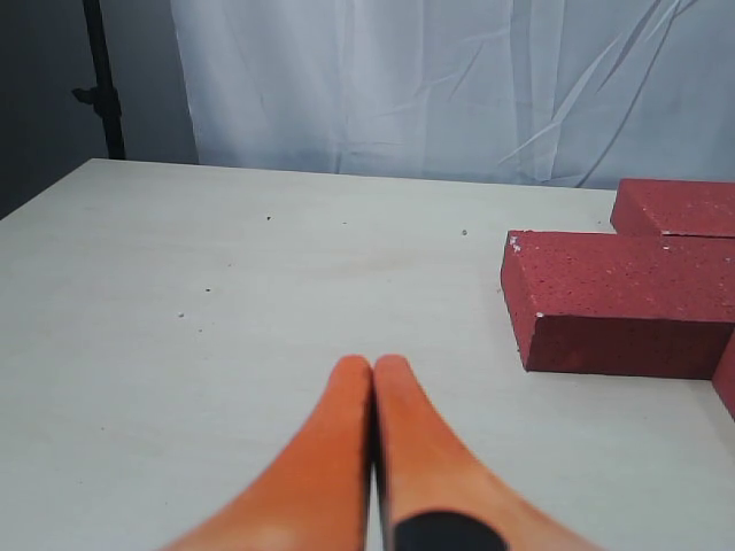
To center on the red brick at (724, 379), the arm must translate right.
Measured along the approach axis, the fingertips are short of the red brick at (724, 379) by 22.5 centimeters.
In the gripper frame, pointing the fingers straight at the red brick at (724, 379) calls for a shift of 23.7 centimeters to the right and 14.2 centimeters down.
